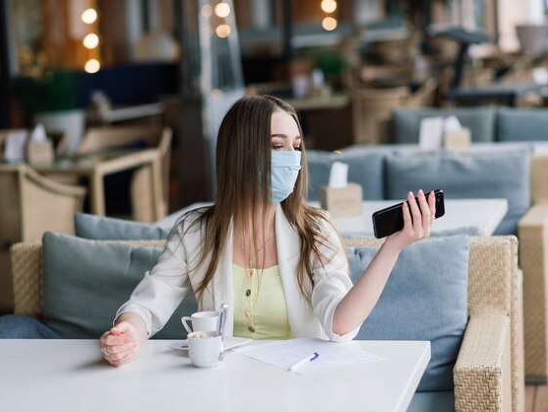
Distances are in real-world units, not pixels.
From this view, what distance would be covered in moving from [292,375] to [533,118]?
445 cm

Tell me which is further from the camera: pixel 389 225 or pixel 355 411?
pixel 389 225

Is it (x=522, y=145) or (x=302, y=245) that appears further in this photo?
(x=522, y=145)

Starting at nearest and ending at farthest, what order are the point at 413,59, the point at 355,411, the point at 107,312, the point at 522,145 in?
the point at 355,411 → the point at 107,312 → the point at 522,145 → the point at 413,59

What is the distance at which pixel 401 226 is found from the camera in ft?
6.36

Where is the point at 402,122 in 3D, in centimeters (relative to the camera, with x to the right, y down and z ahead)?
(80, -51, 623)

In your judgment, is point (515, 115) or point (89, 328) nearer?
point (89, 328)

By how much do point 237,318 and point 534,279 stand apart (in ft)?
6.15

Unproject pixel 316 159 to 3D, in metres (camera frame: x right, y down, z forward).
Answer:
(0.18, -0.20, 4.36)

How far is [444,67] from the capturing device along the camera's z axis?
14.0 m

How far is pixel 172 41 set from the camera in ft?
44.3

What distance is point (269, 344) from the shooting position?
2016mm

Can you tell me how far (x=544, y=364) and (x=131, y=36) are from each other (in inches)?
423

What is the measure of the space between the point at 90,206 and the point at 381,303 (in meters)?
3.16

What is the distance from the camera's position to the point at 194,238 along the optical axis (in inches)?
89.7

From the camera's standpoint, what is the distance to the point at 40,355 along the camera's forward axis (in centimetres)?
204

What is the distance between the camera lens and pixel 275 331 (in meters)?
2.23

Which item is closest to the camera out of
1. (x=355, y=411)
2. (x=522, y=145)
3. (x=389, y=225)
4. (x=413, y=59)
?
(x=355, y=411)

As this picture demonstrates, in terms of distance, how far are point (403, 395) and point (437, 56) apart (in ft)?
48.3

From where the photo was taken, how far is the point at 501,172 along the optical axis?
423 centimetres

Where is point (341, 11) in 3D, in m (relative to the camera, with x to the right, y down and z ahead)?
(1.24, -3.55, 18.44)

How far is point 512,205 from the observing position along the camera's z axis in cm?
423

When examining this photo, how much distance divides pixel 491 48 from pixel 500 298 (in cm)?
2107
